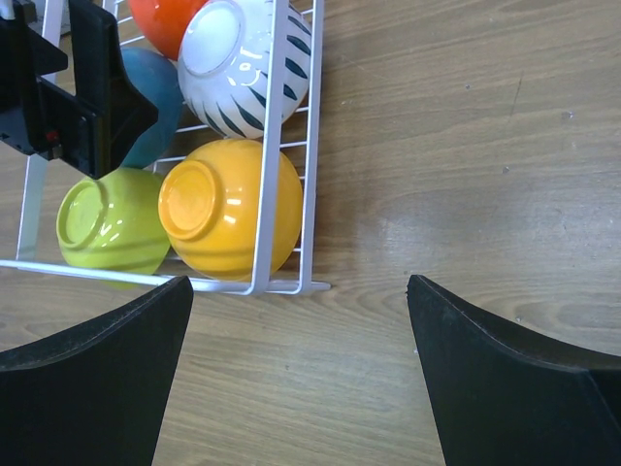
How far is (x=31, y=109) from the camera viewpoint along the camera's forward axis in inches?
8.16

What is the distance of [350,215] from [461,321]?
213 millimetres

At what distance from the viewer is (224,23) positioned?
0.254m

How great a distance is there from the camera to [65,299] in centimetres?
47.5

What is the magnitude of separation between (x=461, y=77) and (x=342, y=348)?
8.72 inches

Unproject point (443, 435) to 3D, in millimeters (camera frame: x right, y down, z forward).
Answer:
(38, 59, 110)

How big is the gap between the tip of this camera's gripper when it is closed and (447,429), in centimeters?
7.1

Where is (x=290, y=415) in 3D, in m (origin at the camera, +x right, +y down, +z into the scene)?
(-0.019, 0.149, 0.313)

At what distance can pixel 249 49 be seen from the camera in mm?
248

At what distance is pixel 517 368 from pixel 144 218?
0.295 m

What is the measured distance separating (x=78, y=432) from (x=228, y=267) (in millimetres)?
177

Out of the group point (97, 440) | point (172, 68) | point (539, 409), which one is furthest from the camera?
point (172, 68)

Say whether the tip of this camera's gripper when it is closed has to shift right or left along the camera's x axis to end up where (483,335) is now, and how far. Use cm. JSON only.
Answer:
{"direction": "right", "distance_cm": 4.5}

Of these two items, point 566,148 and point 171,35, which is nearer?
point 566,148

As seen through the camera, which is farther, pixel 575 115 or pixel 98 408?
pixel 575 115

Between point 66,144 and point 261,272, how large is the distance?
14.6cm

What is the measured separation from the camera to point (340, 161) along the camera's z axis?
0.314 m

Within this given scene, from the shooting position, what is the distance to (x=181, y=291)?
0.457 ft

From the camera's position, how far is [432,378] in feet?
0.393

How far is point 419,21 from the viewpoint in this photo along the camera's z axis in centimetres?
29.4

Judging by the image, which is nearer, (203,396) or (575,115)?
(575,115)

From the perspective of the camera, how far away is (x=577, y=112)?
23.9 centimetres

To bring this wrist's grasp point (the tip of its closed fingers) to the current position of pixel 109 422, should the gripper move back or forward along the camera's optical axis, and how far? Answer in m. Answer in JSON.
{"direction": "back", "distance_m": 0.059}

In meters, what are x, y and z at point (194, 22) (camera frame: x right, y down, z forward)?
(-0.085, -0.152, 0.270)

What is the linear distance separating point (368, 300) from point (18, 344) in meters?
0.508

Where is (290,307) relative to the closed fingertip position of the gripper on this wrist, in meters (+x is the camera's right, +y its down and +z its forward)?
(-0.013, 0.041, 0.174)

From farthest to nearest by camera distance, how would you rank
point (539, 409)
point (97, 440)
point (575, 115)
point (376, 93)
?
1. point (376, 93)
2. point (575, 115)
3. point (97, 440)
4. point (539, 409)
